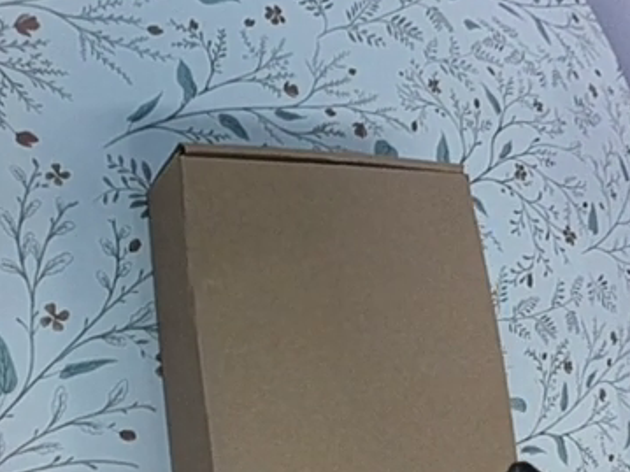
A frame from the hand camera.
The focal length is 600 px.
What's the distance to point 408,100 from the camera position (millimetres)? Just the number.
441

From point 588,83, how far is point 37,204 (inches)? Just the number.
22.6

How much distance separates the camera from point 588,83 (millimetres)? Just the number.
607

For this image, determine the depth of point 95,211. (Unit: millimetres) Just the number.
298

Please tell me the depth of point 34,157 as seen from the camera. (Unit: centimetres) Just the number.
28.8

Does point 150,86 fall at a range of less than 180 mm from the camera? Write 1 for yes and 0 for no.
0

